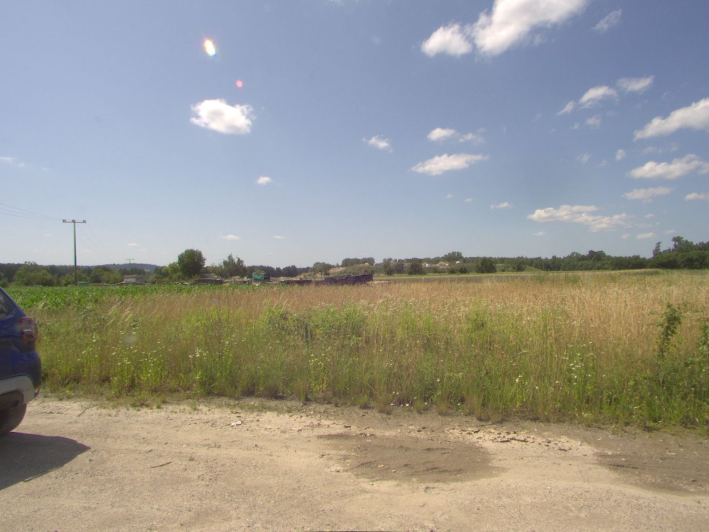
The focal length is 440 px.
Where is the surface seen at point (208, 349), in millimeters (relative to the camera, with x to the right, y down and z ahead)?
(-2284, 1259, 6766)

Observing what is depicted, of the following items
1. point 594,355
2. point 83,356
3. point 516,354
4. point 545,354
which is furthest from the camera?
point 83,356

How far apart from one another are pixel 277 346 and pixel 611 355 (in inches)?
200

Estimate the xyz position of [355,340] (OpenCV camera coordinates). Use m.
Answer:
(0.00, 1.10, 6.63)

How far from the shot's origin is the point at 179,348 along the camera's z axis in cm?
681

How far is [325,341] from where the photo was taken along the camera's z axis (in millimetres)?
6559

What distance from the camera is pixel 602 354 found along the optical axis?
5530 millimetres

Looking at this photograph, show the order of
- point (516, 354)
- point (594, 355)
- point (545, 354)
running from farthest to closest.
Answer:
point (516, 354), point (545, 354), point (594, 355)

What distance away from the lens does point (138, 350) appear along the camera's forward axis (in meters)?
6.50

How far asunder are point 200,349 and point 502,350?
4178mm

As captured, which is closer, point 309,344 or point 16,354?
point 16,354

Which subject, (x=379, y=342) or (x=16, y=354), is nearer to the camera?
(x=16, y=354)

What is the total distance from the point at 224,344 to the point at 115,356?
1.54m

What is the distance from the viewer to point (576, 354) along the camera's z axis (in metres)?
5.53

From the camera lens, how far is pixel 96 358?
6.54 metres

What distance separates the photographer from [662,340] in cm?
480

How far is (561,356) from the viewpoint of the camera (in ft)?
19.7

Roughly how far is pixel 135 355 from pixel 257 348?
183 centimetres

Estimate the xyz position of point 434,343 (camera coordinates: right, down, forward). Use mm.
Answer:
(1244, 1160, 6766)

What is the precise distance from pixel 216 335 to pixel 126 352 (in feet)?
5.15

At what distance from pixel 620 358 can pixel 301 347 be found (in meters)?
4.58

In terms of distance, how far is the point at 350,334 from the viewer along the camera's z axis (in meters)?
6.88

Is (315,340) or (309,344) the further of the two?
(315,340)
